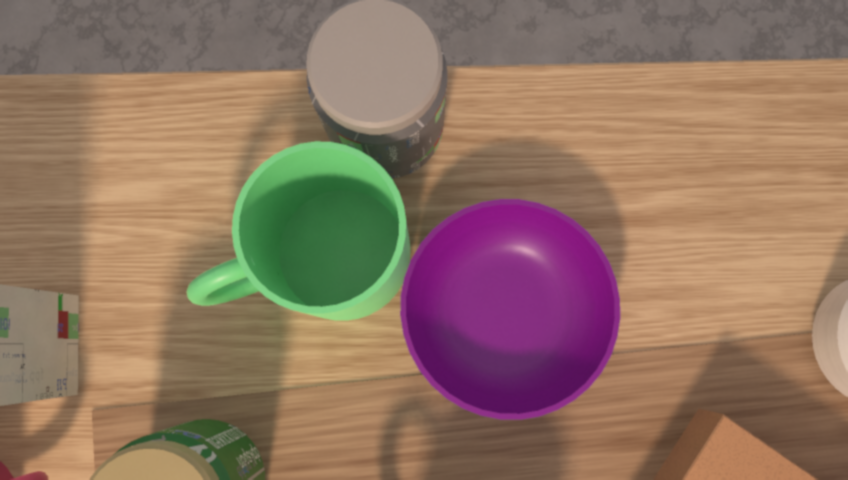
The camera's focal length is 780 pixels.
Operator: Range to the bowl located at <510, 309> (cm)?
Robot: 43.9 cm.
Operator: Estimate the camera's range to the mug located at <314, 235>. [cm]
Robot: 44.6 cm.
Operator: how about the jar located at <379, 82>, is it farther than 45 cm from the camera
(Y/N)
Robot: N.
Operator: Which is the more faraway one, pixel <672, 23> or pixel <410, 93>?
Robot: Pixel <672, 23>.
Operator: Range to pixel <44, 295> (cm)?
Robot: 40.5 cm.
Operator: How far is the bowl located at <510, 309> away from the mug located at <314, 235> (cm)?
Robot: 11.9 cm.
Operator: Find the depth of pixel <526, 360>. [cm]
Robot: 43.5 cm.
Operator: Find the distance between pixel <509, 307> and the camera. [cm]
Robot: 43.9 cm.
